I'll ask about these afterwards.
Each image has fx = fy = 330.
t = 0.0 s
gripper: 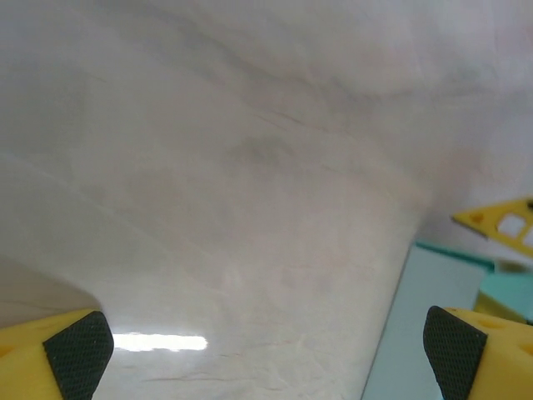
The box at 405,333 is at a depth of 177 mm.
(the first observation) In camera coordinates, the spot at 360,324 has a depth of 171 mm.
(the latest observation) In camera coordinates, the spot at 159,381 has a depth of 108 mm.
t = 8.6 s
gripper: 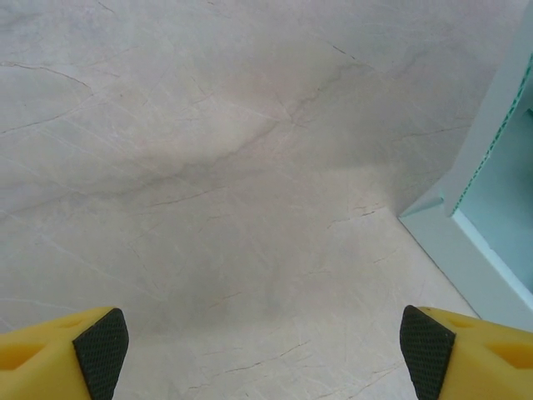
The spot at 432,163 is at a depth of 210 mm.
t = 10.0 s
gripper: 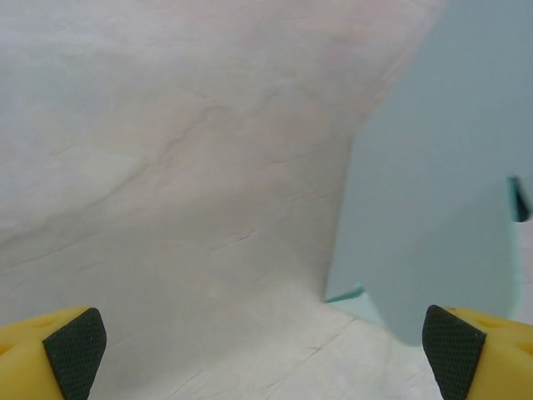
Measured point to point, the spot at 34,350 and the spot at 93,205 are 130 mm apart.
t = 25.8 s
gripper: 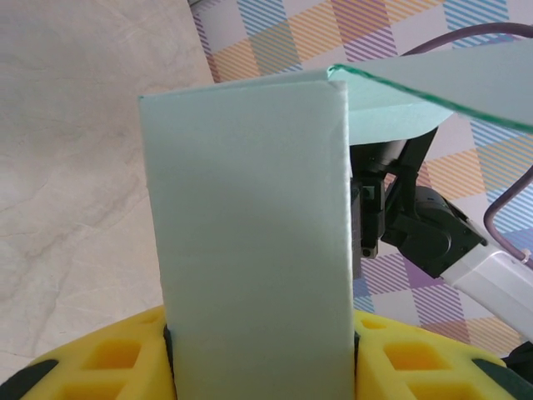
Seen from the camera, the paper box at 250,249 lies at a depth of 67 mm.
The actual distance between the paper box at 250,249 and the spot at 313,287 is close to 15 mm.
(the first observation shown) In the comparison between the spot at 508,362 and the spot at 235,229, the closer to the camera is the spot at 508,362.
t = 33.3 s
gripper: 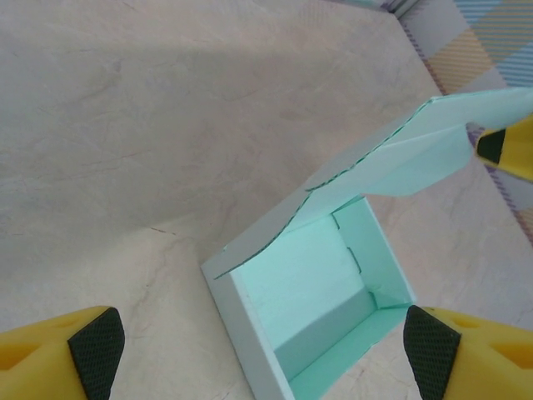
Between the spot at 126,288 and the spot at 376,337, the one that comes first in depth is the spot at 126,288.
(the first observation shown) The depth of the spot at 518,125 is 232 mm.
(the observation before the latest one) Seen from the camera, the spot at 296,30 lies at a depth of 651 mm.
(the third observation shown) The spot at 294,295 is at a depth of 203 mm.
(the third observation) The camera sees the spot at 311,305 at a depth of 204 mm.
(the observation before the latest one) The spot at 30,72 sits 284 mm from the camera.
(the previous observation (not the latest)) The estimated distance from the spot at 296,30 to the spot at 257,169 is 679 mm.
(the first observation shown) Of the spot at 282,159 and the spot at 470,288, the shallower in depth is the spot at 282,159.
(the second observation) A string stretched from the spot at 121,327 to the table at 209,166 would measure 108 mm.
